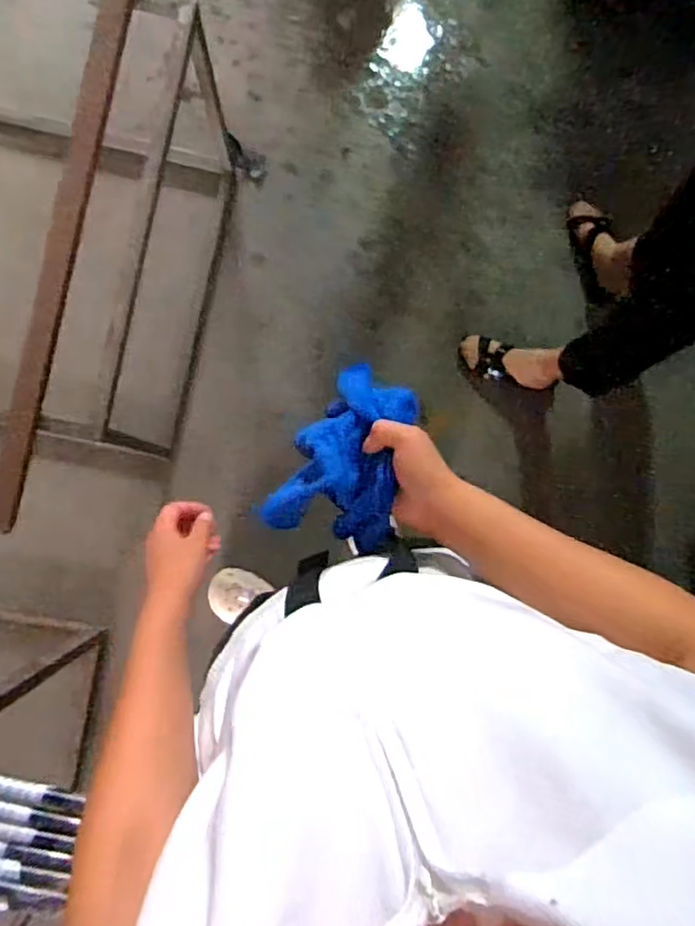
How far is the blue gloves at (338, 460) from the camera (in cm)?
54.9
